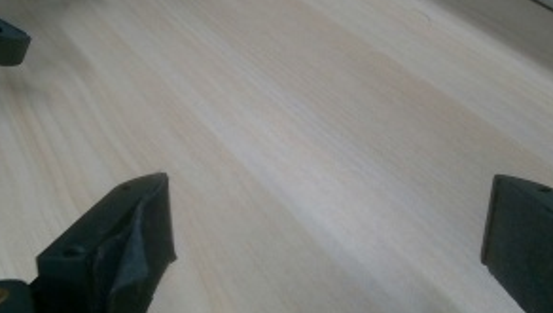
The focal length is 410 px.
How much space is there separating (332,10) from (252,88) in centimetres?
5.9

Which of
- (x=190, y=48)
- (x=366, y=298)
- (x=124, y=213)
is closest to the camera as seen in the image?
(x=124, y=213)

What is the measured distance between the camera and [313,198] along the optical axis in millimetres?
154

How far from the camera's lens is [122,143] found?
182mm

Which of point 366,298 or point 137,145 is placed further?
point 137,145

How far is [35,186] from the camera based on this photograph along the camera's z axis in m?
0.177

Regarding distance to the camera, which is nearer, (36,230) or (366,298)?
(366,298)

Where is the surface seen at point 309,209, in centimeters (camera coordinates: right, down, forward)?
(1.2, 2.0, 15.2)

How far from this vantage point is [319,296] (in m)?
0.135

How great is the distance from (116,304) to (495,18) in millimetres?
193

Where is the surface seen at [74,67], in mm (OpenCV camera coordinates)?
(-102, -45, 213)

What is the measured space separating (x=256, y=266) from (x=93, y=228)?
80mm

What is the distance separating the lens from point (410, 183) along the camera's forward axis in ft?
0.494

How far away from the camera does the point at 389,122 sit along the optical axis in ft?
0.543

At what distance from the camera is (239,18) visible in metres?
0.212

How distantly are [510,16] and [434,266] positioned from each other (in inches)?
4.90

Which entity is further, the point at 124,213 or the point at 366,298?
the point at 366,298

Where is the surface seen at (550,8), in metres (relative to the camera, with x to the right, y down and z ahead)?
(0.124, -0.067, 0.183)

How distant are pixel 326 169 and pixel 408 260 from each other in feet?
0.148

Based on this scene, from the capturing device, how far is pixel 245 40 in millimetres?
203

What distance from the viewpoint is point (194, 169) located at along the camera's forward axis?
16.9 cm

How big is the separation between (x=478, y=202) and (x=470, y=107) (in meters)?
0.042

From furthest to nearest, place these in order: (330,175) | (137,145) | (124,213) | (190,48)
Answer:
(190,48), (137,145), (330,175), (124,213)
